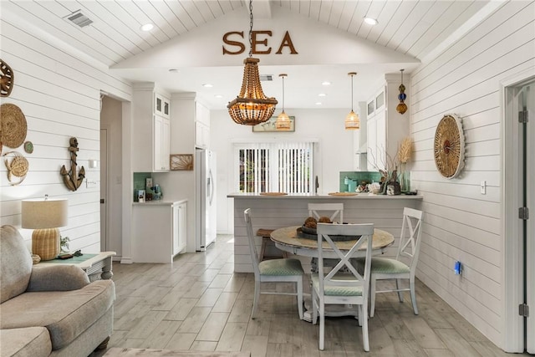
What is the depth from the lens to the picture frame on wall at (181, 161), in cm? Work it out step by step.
Opposite edges: (169, 162), (193, 162)
Physical span across the view ~ 40.8 cm
Span in the image = 193 - 169 = 24 px
Focal length ~ 350 px
Depth = focal length * physical span / span in the image = 350 * 40.8 / 24 = 595.0 cm
